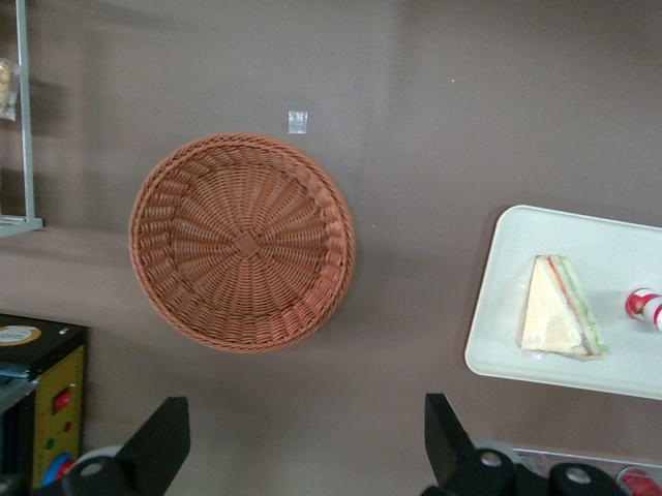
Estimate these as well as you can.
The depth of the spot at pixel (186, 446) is 0.14 meters.
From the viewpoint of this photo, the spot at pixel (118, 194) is 0.56 meters away.
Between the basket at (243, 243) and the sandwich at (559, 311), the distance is 0.45 meters.
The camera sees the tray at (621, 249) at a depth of 0.59 meters.
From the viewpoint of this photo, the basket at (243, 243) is 0.56 meters away.
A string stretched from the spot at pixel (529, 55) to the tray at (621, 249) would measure 0.31 meters.
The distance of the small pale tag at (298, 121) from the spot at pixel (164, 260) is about 0.27 meters.
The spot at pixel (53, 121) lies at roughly 0.54 meters from the camera.
